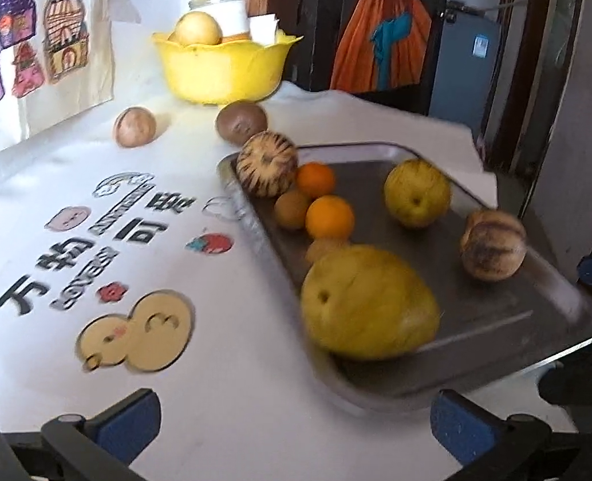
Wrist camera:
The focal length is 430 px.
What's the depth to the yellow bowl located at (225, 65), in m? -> I'd say 0.505m.
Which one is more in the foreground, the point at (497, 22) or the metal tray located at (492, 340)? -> The metal tray located at (492, 340), it seems.
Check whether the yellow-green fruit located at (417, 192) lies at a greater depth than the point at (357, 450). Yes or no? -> Yes.
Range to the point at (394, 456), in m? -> Around 0.162m.
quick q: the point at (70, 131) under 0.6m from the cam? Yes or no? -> Yes.
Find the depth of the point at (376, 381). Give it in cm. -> Its depth is about 19.4cm.
